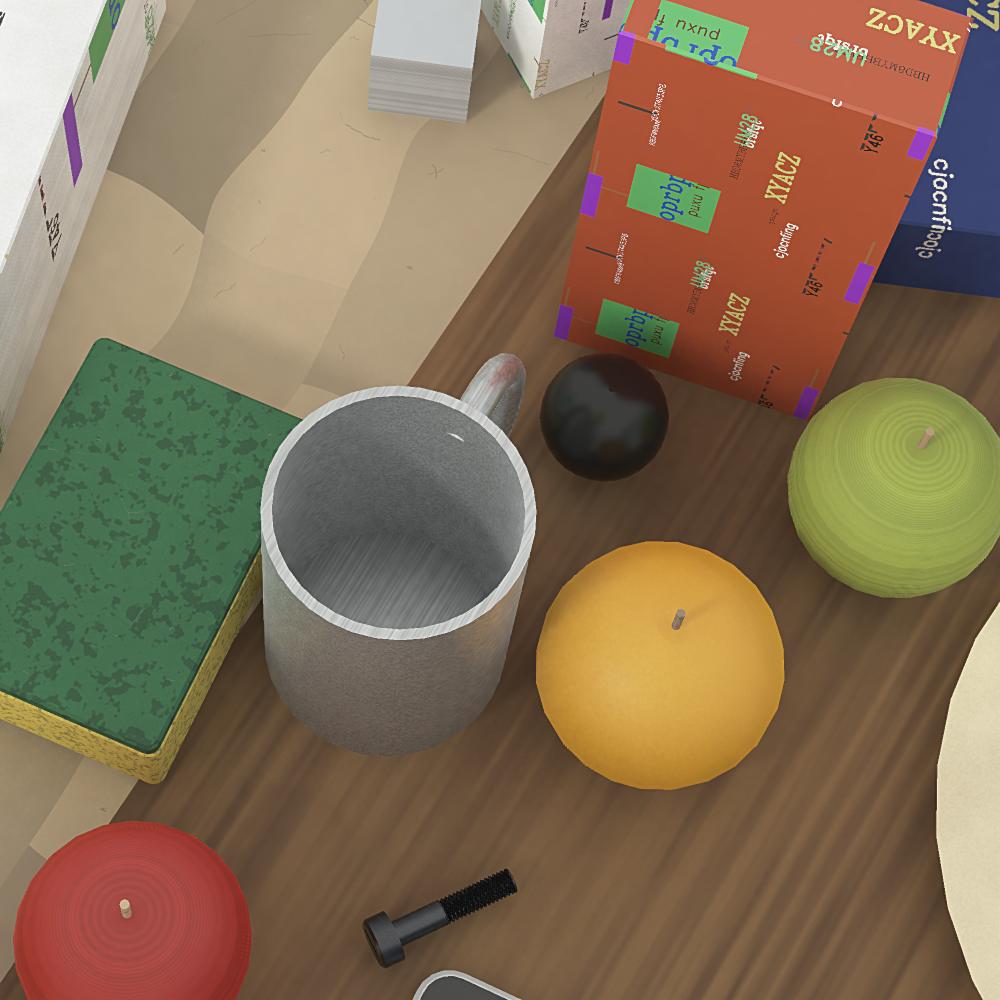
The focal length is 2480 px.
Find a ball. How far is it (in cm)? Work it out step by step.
Position in the image: (604, 417)
Opposite edges: (559, 371), (649, 462)
Size in pixels = √((649 − 559)² + (462 − 371)²) = 128 px
Actual size ≈ 3.9 cm
Depth = focal length × actual size ÷ size in pixels = 2480 × 3.9 ÷ 128 = 75.6 cm
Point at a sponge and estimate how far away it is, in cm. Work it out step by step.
Position in the image: (131, 556)
Opposite edges: (48, 738), (204, 378)
Size in pixels = √((204 − 48)² + (738 − 378)²) = 392 px
Actual size ≈ 11.6 cm
Depth = focal length × actual size ÷ size in pixels = 2480 × 11.6 ÷ 392 = 73.4 cm
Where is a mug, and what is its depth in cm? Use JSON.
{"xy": [396, 555], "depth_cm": 76.1}
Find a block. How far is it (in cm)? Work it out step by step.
Position in the image: (423, 58)
Opposite edges: (372, 48), (473, 61)
Size in pixels = √((473 − 372)² + (61 − 48)²) = 102 px
Actual size ≈ 3.3 cm
Depth = focal length × actual size ÷ size in pixels = 2480 × 3.3 ÷ 102 = 80.2 cm
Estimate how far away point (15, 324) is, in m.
0.744
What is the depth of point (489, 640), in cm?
68.0
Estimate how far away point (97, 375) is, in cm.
74.2
